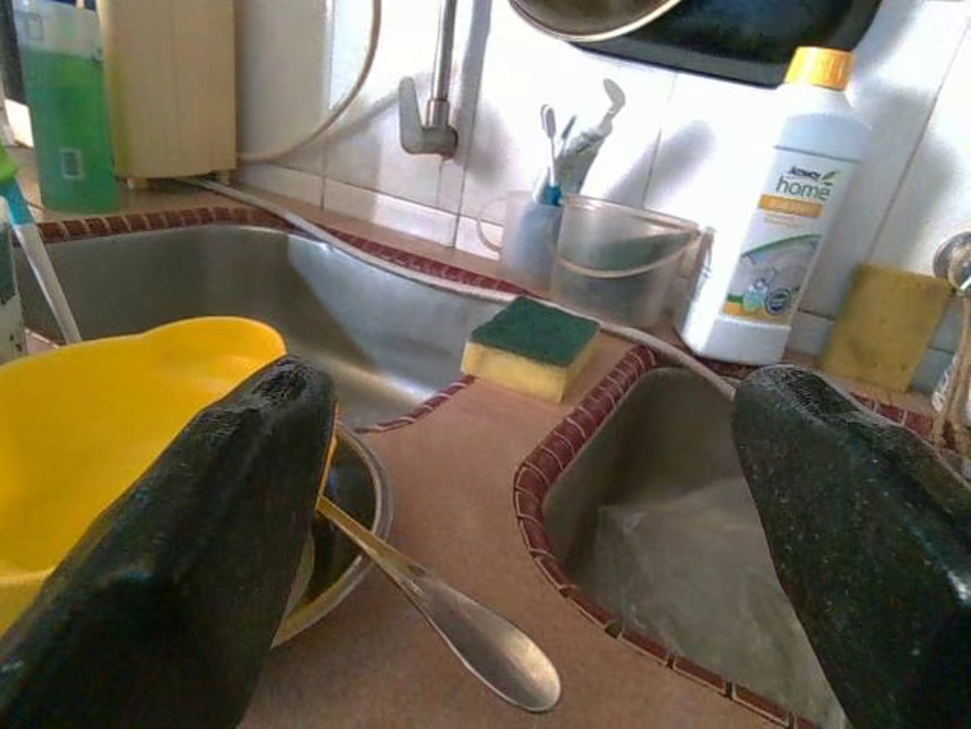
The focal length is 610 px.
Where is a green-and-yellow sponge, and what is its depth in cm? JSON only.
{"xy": [534, 348], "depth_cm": 37.6}
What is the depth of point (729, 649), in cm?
38.3
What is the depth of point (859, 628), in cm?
6.8
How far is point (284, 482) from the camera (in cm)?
7.6
